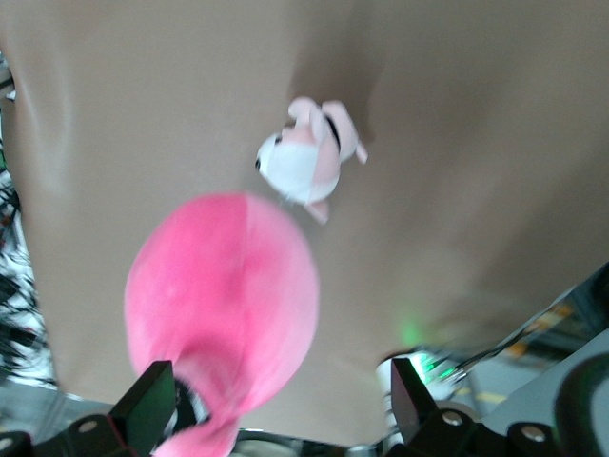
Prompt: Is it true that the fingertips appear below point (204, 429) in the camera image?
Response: no

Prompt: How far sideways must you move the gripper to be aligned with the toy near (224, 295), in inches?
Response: 1.6 in left

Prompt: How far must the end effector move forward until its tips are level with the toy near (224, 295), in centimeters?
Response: 7.5 cm

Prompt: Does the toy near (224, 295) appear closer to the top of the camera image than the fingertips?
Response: yes

